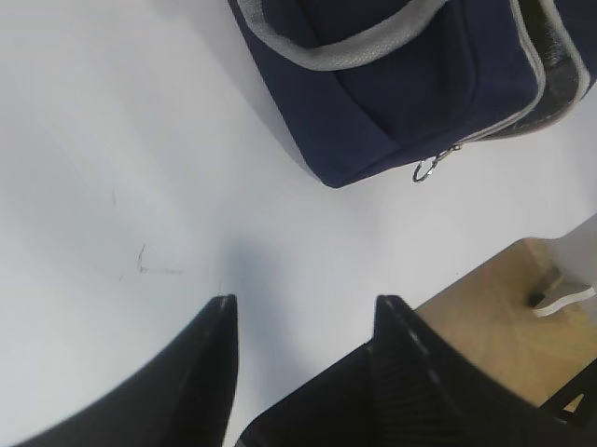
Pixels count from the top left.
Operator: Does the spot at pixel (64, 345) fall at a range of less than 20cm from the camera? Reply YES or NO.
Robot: NO
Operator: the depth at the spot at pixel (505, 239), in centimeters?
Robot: ~45.5cm
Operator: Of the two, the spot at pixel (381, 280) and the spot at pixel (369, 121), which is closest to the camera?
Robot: The spot at pixel (369, 121)
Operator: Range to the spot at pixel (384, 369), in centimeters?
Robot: ~10.8cm
